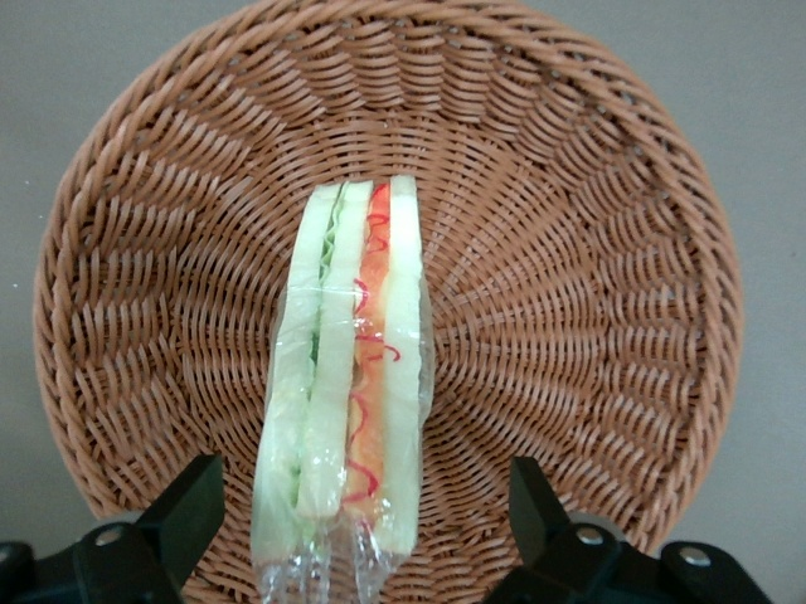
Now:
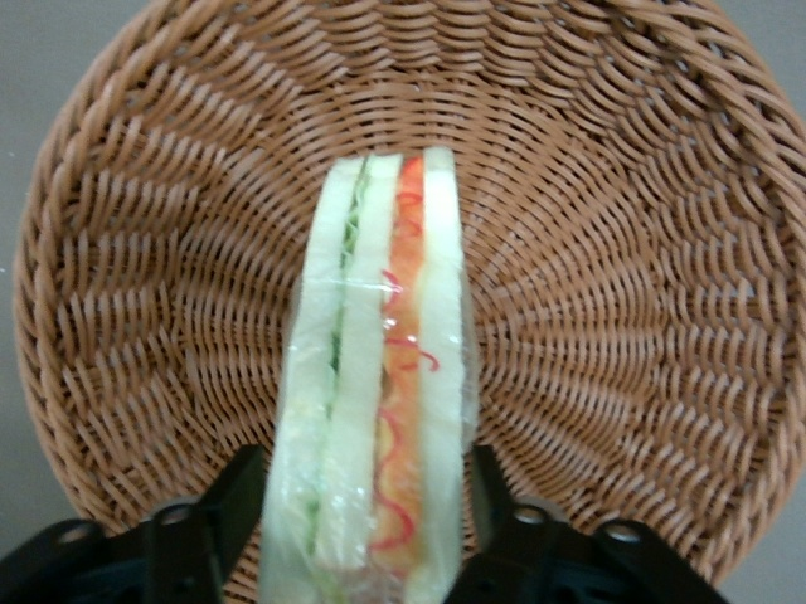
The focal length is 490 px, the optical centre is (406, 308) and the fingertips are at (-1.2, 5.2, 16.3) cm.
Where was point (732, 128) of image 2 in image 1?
[643, 160]
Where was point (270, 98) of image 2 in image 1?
[258, 134]
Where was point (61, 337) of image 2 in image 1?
[74, 342]
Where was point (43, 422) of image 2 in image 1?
[56, 417]
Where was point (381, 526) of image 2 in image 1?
[351, 483]
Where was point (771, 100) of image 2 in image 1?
[672, 138]
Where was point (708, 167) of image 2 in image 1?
[629, 191]
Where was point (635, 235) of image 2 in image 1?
[576, 249]
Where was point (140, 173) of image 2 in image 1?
[145, 198]
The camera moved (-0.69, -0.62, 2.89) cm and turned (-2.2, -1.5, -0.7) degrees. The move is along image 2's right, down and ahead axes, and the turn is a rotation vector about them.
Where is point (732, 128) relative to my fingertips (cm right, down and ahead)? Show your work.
Same point in image 1: (643, 160)
Lens distortion: small
Corrected for the turn = (643, 160) rotated by (2.2, 1.5, 0.7) degrees = (664, 140)
Disparity in x = 664 - 732 = -68 px
Pixels from centre = 664 - 406 = 258 px
Depth = (focal length * move right - pixels from centre * move ahead) / disparity = (490 * (-0.69) - 258 * 2.89) / (-68) = (-338.1 - 745.62) / (-68) = -1083.72 / (-68) = 15.9 cm
Right of the camera = (x - centre x) * depth / focal length = (732 - 406) * 15.9 / 490 = 10.6 cm
Down from the camera = (y - centre y) * depth / focal length = (128 - 308) * 15.9 / 490 = -5.8 cm
Offset = (right, down, depth) - fingertips = (10.6, -5.8, 15.9) - (-1.2, 5.2, 16.3) = (11.8, -11.0, -0.4) cm
Between the fingers? no
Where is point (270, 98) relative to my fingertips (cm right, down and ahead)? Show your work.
Same point in image 1: (258, 134)
Lens distortion: small
Corrected for the turn = (258, 134) rotated by (2.2, 1.5, 0.7) degrees = (272, 112)
Disparity in y = 112 - 98 = 14 px
Pixels from centre = 112 - 308 = -196 px
Depth = (focal length * move down - pixels from centre * move ahead) / disparity = (490 * (-0.62) - (-196) * 2.89) / 14 = (-303.8 - (-566.44)) / 14 = 262.64 / 14 = 18.8 cm
Right of the camera = (x - centre x) * depth / focal length = (270 - 406) * 18.8 / 490 = -5.2 cm
Down from the camera = (y - centre y) * depth / focal length = (98 - 308) * 18.8 / 490 = -8.1 cm
Offset = (right, down, depth) - fingertips = (-5.2, -8.1, 18.8) - (-1.2, 5.2, 16.3) = (-4.0, -13.3, 2.5) cm
Between the fingers? no
